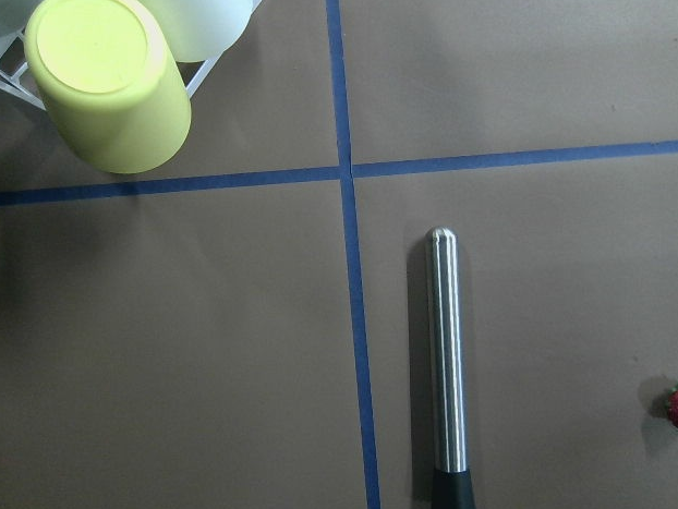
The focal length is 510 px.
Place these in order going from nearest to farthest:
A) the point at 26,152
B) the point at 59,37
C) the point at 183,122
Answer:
the point at 59,37
the point at 183,122
the point at 26,152

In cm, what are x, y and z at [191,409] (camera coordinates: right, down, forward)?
(-10.7, 11.3, 36.9)

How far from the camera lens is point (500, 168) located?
1.237 feet

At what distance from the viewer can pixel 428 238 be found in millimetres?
362

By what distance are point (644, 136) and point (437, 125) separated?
0.157 metres

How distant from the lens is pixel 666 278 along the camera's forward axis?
0.381 metres

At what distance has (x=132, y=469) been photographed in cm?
36.7

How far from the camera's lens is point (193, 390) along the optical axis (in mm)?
369

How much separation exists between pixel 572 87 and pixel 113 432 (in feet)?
1.386

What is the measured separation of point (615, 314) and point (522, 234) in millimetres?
92

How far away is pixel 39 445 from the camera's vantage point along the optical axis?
14.35 inches

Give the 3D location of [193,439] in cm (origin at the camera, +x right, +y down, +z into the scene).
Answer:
(-10.6, 13.5, 36.9)

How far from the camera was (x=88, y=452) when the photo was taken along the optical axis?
1.200 ft

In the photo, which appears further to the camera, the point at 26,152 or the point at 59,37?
the point at 26,152

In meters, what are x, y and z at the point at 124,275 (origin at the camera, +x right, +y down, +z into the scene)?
(-0.155, 0.015, 0.367)

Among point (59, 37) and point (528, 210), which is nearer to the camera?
point (59, 37)

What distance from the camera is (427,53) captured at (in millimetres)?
375

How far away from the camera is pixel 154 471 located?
1.206ft

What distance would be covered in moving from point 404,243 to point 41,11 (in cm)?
25.6

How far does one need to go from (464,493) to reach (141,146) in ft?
1.008

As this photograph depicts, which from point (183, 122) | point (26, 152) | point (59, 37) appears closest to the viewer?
point (59, 37)

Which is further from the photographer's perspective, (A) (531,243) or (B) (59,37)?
(A) (531,243)

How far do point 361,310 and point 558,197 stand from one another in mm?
169
